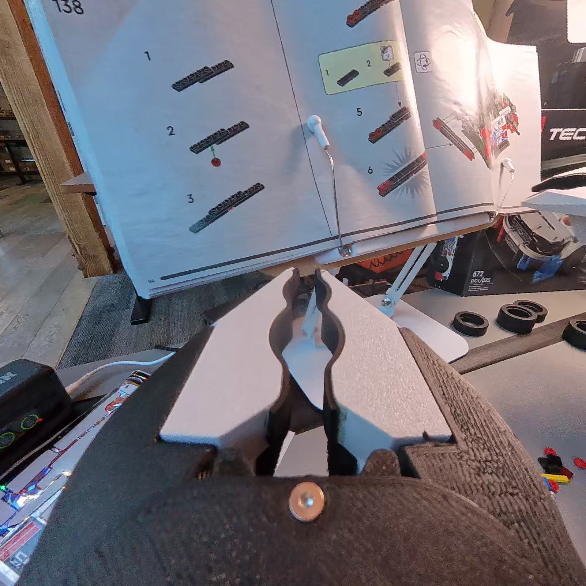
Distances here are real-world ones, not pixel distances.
Query: From pixel (x=62, y=300), how far is pixel (x=148, y=183)? Round it.
Result: 2.2 m
Query: Estimate, in the real 3D scene, the distance from pixel (x=138, y=342) to pixel (x=347, y=344). Round it.
Result: 1.6 m
Query: Let me know the depth of pixel (x=18, y=59). Round it.
Result: 1.6 m
Query: Estimate the distance from the camera to pixel (x=148, y=183). Round it.
Result: 0.2 m
